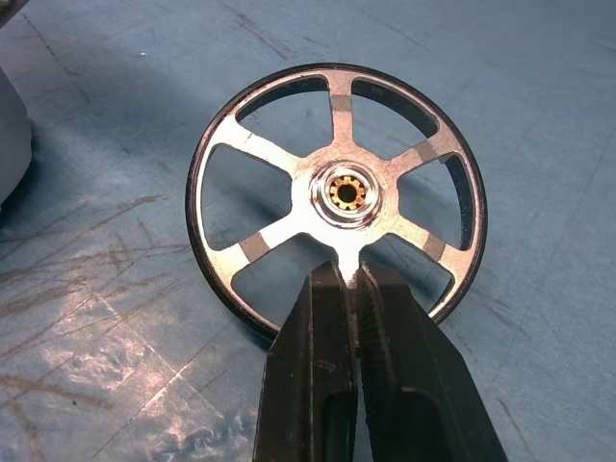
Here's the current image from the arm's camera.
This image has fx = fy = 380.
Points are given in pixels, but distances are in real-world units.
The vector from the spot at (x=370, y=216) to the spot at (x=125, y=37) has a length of 16.6 cm.
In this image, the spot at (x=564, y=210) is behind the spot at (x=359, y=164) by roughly 5.6 cm.
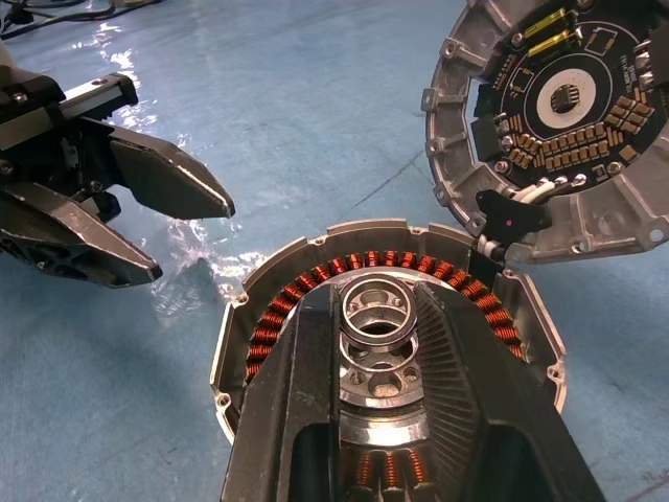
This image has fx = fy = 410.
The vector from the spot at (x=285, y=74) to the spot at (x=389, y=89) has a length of 10.3 cm.
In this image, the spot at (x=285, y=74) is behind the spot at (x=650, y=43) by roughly 27.2 cm.
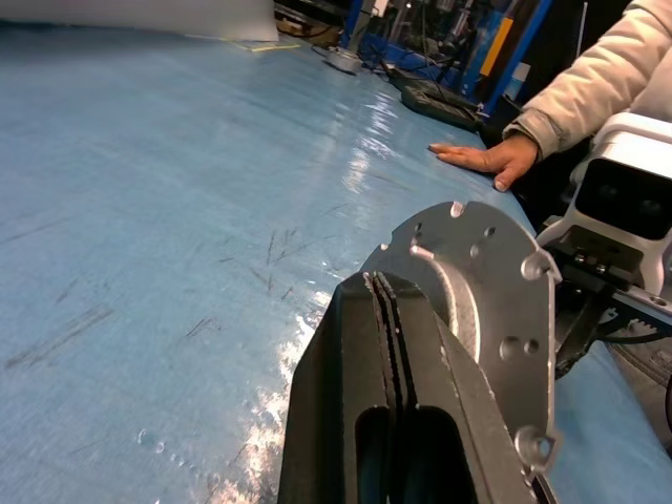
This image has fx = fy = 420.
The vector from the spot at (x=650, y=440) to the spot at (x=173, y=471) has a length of 28.7 cm.
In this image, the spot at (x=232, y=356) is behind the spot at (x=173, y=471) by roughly 5.1 cm.
